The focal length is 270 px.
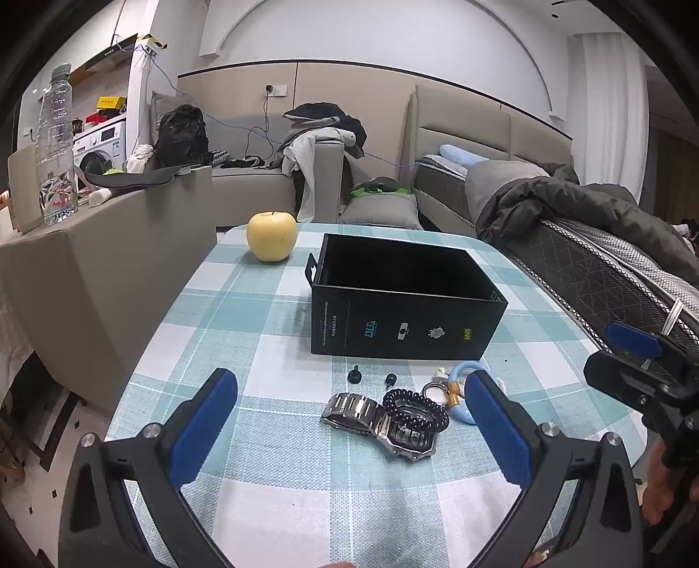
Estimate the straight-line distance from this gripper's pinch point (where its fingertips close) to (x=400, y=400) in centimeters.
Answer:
8.5

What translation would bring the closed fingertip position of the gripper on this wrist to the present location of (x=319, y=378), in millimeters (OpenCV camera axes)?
(-25, 33, 89)

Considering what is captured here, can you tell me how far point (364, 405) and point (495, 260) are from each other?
45.7cm

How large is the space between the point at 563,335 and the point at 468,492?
29.2 centimetres

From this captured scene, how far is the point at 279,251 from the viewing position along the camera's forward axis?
363mm

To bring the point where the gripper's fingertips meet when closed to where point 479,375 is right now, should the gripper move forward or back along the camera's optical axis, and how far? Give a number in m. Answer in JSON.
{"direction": "back", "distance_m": 0.034}

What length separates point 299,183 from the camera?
123.2cm

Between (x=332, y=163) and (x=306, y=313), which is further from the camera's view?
(x=332, y=163)

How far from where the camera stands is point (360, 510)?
0.128 m

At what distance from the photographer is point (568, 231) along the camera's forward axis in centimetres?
56.1

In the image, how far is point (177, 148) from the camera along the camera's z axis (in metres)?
1.119

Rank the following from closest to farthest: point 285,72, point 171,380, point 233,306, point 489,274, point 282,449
1. point 282,449
2. point 171,380
3. point 233,306
4. point 489,274
5. point 285,72

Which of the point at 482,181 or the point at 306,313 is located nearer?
the point at 306,313

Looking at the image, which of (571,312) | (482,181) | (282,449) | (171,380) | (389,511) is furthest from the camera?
(482,181)

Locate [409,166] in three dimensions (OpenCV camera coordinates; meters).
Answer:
(0.431, -0.944, 1.736)

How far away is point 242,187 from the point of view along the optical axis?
1.224 m

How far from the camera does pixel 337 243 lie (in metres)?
0.302

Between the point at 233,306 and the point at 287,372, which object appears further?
the point at 233,306

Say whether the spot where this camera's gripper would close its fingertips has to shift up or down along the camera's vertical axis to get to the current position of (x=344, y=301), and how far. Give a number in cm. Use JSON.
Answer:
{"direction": "up", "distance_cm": 3.2}

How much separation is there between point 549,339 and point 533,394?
4.90 inches

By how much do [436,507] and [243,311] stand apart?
262mm

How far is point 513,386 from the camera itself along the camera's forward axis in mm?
222

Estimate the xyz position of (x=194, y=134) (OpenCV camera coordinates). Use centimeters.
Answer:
(-90.4, -95.5, 116.5)

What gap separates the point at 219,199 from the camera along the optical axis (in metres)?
1.249

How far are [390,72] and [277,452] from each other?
224.4cm

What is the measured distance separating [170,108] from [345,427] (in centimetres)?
207.0

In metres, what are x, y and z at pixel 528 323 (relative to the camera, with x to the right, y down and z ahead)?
(0.251, 0.036, 0.316)
